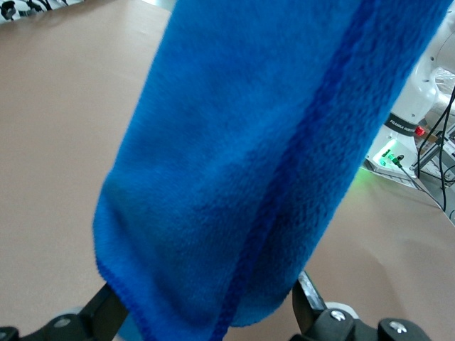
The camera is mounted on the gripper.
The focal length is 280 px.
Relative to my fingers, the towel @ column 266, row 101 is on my right.
